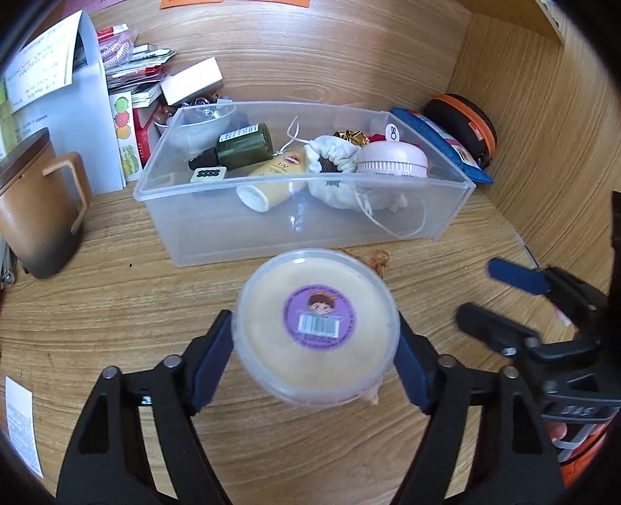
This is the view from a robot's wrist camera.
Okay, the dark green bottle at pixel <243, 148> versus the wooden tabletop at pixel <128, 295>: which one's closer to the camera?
the wooden tabletop
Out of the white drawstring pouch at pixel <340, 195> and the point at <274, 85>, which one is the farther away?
the point at <274, 85>
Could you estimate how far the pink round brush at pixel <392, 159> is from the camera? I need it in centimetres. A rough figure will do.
around 17 cm
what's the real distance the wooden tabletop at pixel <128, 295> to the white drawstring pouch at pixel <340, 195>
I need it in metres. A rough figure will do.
around 0.17 m
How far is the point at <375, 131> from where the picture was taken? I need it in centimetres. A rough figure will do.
around 28 cm
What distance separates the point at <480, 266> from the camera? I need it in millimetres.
around 220 mm
